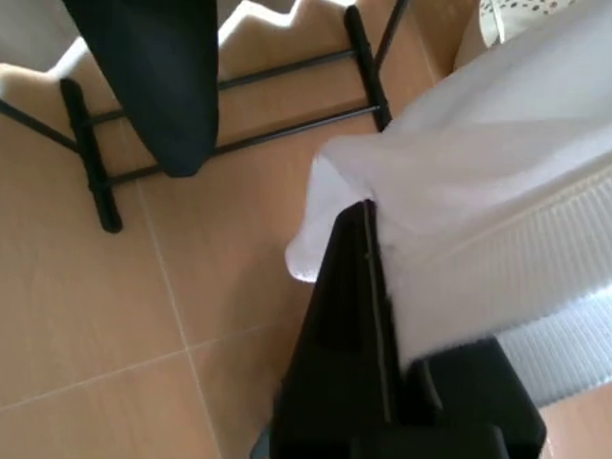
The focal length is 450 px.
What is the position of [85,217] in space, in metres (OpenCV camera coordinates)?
(-0.555, -0.029, 1.191)

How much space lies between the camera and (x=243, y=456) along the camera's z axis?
3.689 feet

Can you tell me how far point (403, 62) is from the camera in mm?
1239

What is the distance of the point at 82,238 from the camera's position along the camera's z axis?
1184 millimetres

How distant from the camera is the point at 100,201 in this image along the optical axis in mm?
1172

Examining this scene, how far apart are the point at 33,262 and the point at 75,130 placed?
348mm

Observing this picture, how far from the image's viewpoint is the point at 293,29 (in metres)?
1.24

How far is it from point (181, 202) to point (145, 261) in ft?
0.57

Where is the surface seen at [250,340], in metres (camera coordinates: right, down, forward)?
(-0.138, 0.283, 1.158)

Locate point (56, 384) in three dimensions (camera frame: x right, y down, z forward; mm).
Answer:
(-603, 378, 1141)

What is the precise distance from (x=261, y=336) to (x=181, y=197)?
0.41 metres

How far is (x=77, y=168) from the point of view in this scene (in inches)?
47.50

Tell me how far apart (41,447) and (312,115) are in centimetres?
105.8

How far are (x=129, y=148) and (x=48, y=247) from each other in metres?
0.32

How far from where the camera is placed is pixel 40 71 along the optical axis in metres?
1.20

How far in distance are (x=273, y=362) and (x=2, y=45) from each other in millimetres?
965

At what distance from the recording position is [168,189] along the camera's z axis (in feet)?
3.94

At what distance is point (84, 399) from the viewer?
113.7cm
